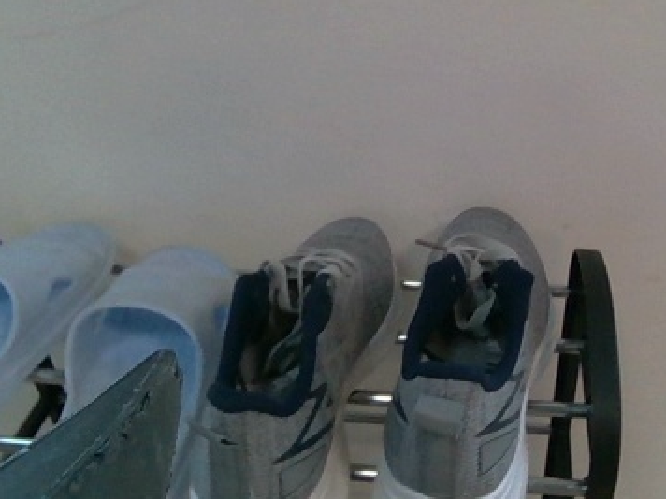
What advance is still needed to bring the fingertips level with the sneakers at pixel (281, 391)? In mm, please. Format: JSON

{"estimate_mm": 209}

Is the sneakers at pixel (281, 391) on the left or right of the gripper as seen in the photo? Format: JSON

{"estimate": "left"}

